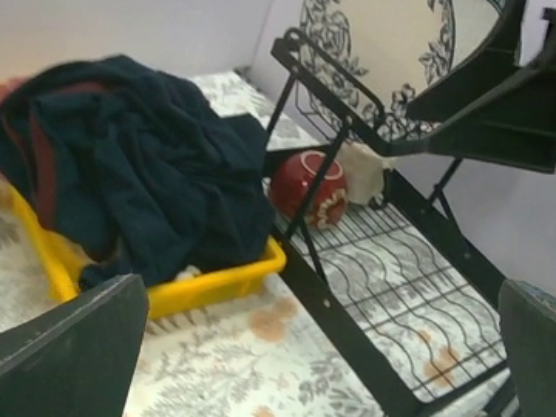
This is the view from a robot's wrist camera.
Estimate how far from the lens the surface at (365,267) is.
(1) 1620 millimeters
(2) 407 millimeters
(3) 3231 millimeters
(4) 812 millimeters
(4)
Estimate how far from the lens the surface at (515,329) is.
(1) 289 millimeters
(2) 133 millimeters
(2)
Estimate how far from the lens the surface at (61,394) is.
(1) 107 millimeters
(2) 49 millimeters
(1)
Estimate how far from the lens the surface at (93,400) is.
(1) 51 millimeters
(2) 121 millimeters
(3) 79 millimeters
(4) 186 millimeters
(2)
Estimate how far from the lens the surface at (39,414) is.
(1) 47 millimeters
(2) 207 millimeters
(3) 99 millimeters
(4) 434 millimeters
(3)
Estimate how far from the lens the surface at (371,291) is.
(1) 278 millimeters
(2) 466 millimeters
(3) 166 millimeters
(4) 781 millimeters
(4)
